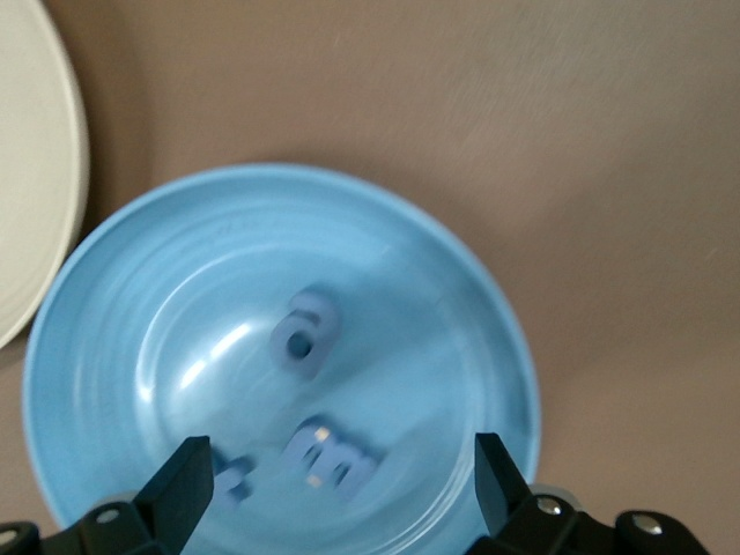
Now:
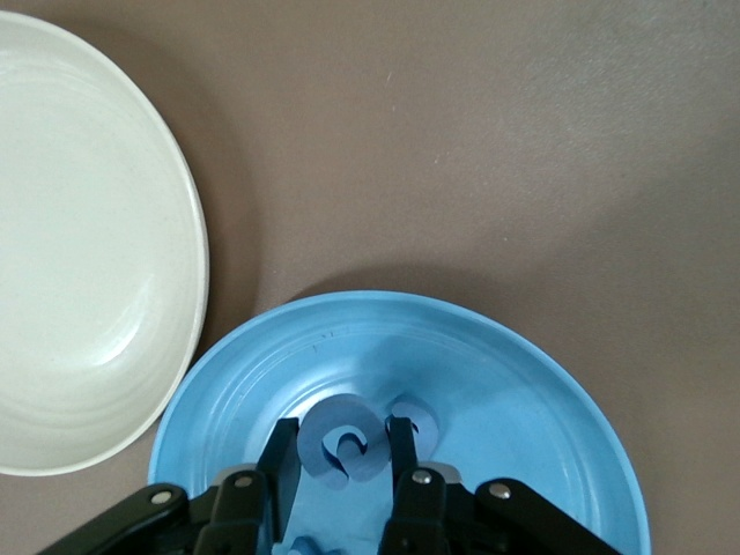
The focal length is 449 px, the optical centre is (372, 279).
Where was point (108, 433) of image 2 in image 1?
out of view
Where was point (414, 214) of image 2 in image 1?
[317, 97]
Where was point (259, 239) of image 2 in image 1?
[150, 126]
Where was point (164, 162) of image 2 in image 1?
[31, 29]
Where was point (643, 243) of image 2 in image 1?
[543, 128]
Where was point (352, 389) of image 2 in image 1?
[253, 286]
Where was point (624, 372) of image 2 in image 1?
[525, 261]
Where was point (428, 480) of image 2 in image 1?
on the gripper
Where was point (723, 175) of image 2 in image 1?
[616, 60]
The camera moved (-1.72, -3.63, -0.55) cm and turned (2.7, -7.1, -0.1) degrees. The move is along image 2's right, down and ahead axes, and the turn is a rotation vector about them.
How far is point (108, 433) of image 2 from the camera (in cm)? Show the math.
Match in image 1: out of view, so can't triangulate
Depth ~ 20.6 cm
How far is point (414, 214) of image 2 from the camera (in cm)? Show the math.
Match in image 1: (317, 97)
Lens distortion: small
With the camera's turn undone = (317, 97) rotated by (-2.7, 7.1, 0.1) degrees = (374, 122)
Shift in y = 122 - 214 = -92 px
Pixels from centre = 122 - 279 = -157 px
Depth = (focal length * move down - pixels from centre * move ahead) / shift = (449 * (-3.63) - (-157) * (-0.55)) / (-92) = (-1629.87 - 86.35) / (-92) = -1716.22 / (-92) = 18.7 cm
